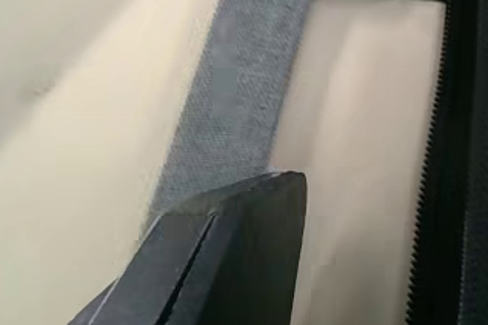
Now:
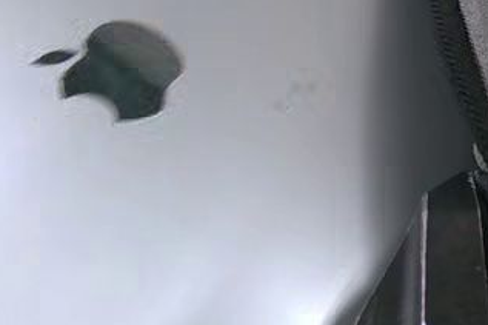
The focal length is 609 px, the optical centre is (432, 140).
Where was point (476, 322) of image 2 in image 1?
on the gripper
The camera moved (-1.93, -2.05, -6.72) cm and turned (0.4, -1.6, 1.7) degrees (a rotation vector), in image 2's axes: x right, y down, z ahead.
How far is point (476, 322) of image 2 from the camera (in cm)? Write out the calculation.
Match in image 1: it moves with the camera, so can't triangulate
Depth ≈ 6.1 cm
